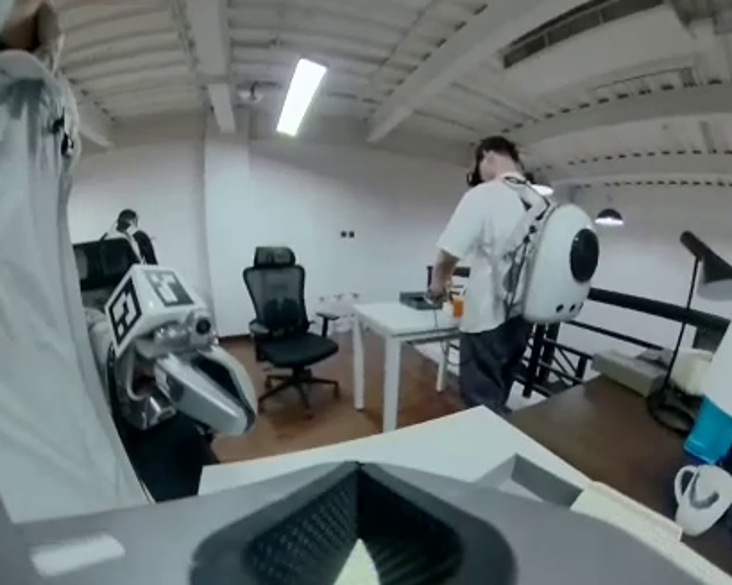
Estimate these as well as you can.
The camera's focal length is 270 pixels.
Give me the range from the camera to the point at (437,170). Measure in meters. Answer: 5.12 m
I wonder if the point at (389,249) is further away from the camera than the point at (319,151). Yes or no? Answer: yes
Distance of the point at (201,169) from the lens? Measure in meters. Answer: 3.71 m
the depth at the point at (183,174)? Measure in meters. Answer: 3.63 m
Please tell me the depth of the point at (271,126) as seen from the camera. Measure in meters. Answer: 3.99 m
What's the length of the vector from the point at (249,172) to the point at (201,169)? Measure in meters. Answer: 0.75 m
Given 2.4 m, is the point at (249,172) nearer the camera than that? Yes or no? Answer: no
